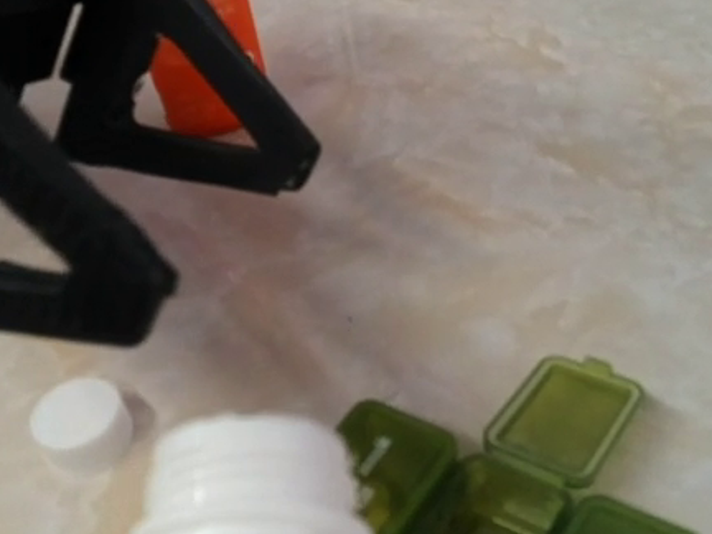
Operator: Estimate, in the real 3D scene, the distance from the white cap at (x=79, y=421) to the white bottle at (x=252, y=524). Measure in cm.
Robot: 16.5
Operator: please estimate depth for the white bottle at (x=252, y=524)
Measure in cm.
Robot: 8.3
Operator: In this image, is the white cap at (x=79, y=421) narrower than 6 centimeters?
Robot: yes
